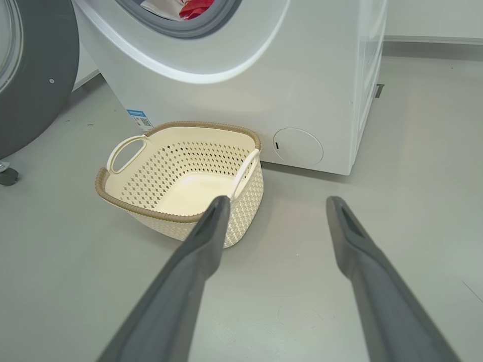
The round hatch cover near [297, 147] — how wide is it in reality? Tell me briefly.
About 0.110m across.
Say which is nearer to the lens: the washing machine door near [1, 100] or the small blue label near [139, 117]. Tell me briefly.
I'd say the washing machine door.
